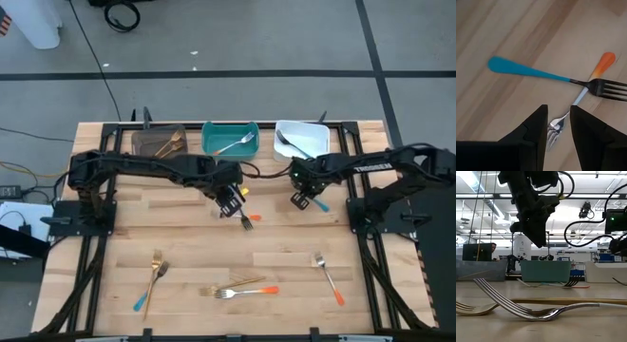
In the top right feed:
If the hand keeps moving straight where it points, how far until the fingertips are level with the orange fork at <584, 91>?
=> 108mm
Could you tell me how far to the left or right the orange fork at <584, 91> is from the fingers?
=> right by 42mm
